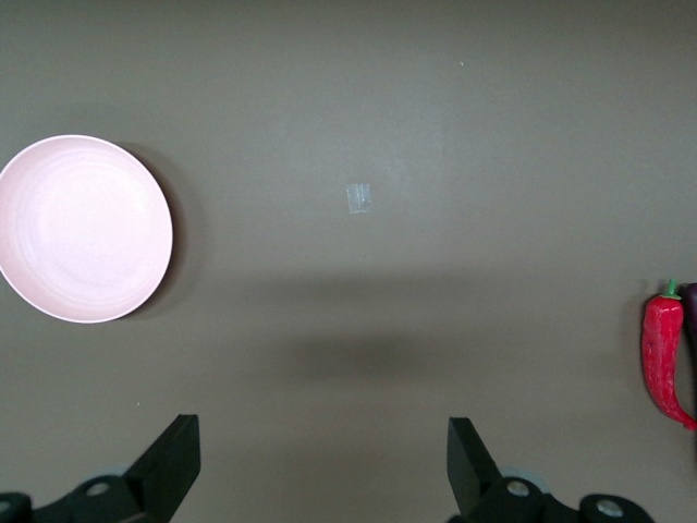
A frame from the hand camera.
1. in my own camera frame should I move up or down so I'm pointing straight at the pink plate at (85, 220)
up
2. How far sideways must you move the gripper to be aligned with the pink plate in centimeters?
28.4 cm to the left
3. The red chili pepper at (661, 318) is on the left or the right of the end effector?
right
